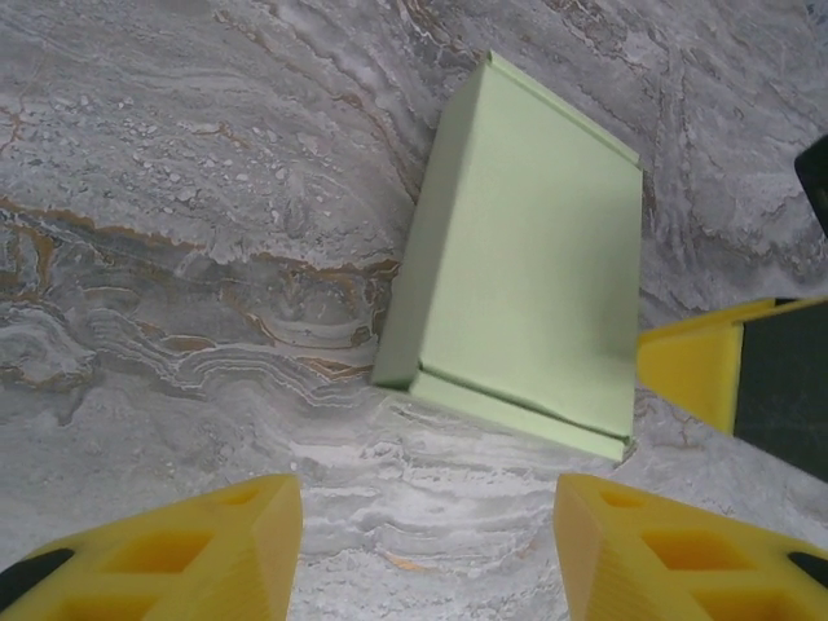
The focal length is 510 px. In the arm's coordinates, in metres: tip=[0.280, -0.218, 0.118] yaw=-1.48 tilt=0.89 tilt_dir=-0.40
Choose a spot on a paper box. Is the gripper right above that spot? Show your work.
Paper box: pixel (531, 283)
Going straight down, the gripper lands at: (279, 489)
Gap right in the picture ≈ 0.081 m
Gap up in the picture ≈ 0.079 m
Picture right, in the arm's axes = (cos(yaw), sin(yaw)) = (cos(-1.48), sin(-1.48)) = (0.091, -0.996)
Picture up, in the arm's axes = (-sin(yaw), cos(yaw)) = (0.996, 0.091)
Move = gap right × picture right + gap up × picture up = 0.081 × (0.091, -0.996) + 0.079 × (0.996, 0.091) = (0.086, -0.073) m
Target = tip + move = (0.280, -0.218) + (0.086, -0.073) = (0.366, -0.291) m
Distance to move = √(0.086² + (-0.073)²) = 0.113 m
Lined up (within 0.02 m)? 0.113 ≥ 0.02, so no
